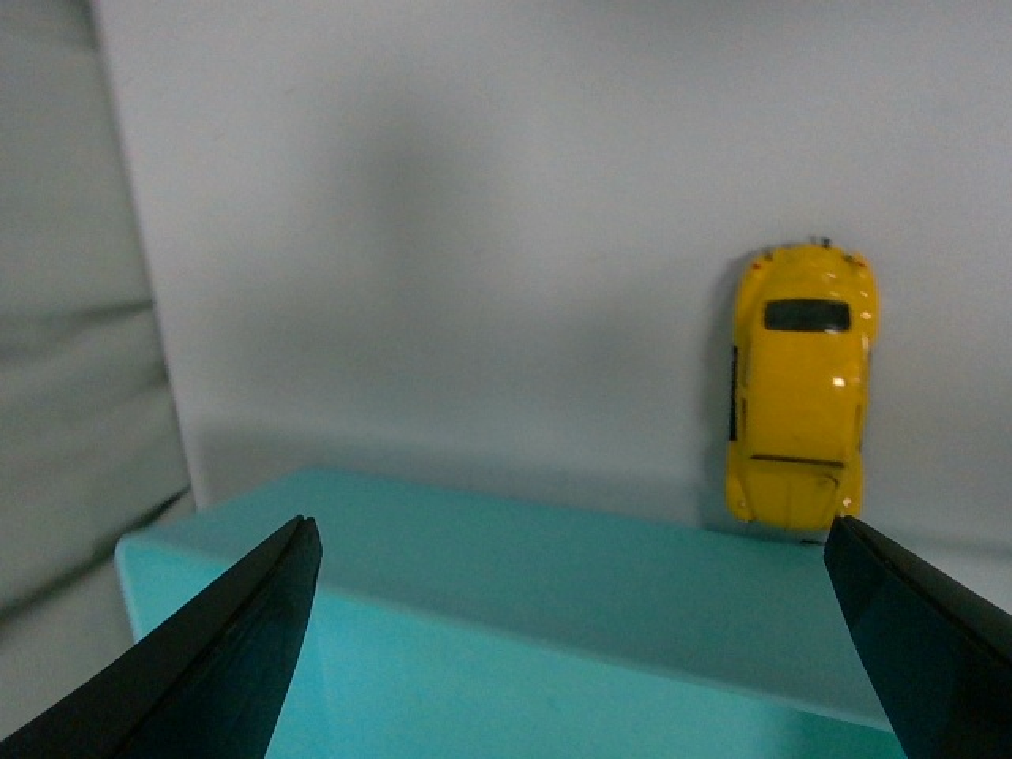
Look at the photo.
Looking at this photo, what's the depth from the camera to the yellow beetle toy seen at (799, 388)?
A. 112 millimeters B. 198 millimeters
B
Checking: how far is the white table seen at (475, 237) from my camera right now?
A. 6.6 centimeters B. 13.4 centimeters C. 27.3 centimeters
C
